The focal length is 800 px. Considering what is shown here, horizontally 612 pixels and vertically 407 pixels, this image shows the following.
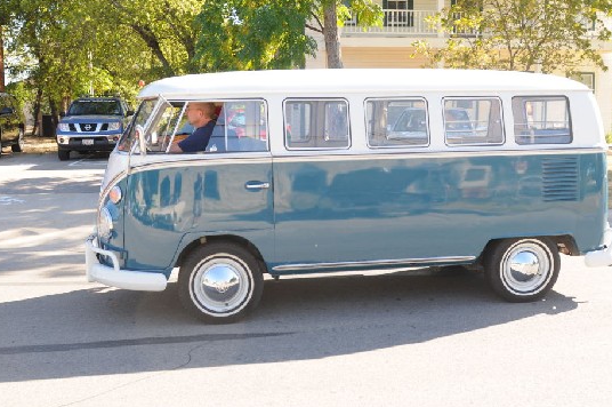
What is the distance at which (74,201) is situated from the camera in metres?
14.7

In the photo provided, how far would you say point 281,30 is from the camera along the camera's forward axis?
50.7 ft

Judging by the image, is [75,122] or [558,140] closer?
[558,140]

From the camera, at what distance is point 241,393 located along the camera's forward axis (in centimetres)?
522

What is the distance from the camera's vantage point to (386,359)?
5911 mm

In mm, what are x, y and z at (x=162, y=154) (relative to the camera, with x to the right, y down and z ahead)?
(-1195, -405, 6698)

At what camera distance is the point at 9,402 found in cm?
512

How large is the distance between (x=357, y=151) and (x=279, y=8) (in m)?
9.27

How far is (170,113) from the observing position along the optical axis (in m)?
6.79

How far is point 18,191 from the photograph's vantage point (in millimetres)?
16154

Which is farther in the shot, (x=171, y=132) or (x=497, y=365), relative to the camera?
(x=171, y=132)

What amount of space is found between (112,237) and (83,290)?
5.77ft

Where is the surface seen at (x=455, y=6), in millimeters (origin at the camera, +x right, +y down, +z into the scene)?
(3864, -5108, 20769)

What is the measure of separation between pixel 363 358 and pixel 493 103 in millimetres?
2724

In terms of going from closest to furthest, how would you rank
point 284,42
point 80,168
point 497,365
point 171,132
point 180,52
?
point 497,365 < point 171,132 < point 284,42 < point 80,168 < point 180,52

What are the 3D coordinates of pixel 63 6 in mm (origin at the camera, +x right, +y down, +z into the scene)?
(-8174, -6636, 27116)

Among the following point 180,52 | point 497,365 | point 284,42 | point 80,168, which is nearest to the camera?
point 497,365

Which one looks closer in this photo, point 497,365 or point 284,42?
point 497,365

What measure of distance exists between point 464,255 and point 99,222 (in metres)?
3.25

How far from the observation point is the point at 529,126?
732 centimetres

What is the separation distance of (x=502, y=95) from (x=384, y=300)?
221cm

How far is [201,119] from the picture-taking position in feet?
22.3

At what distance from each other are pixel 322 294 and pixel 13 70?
1269 inches
